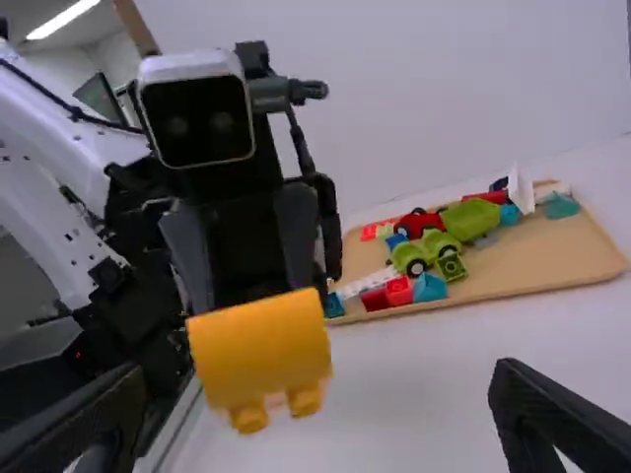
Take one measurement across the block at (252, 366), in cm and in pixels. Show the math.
True span ≈ 3.3 cm
Endpoints: (200, 380), (330, 347)
Apparent span = √((330 − 200)² + (380 − 347)²) = 134 px
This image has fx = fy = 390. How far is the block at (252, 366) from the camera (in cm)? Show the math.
Depth = focal length × true span ÷ apparent span = 390 × 3.3 ÷ 134 = 9.6 cm
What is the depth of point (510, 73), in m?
0.67
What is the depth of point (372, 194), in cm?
82.4
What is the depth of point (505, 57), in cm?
66.0
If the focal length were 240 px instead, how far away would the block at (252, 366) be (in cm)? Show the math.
Depth = focal length × true span ÷ apparent span = 240 × 3.3 ÷ 134 = 5.9 cm
